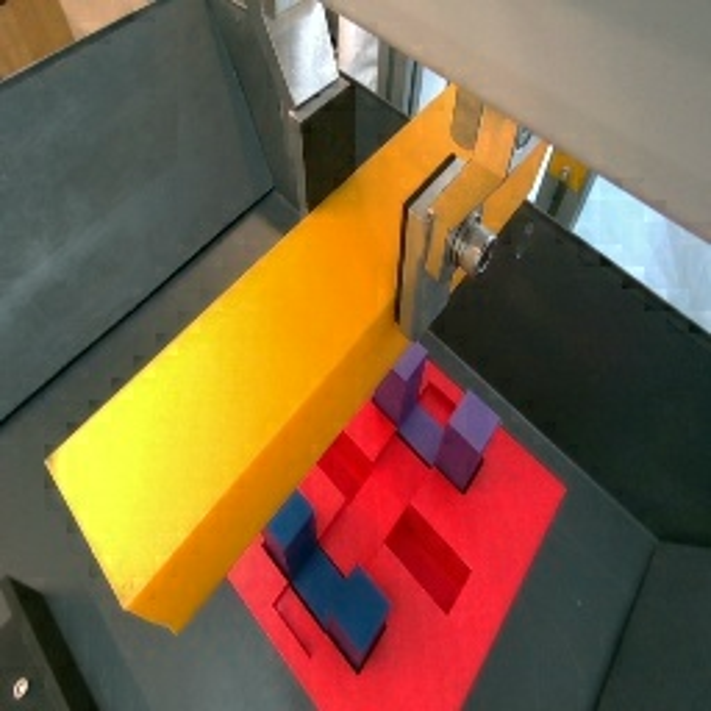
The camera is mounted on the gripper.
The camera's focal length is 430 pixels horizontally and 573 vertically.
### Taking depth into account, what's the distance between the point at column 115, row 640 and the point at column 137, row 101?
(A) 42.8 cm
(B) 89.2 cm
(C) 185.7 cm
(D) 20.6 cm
(A)

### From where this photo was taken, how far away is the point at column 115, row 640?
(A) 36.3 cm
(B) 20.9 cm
(A)

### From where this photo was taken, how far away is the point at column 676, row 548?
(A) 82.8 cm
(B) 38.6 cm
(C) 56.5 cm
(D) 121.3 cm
(B)

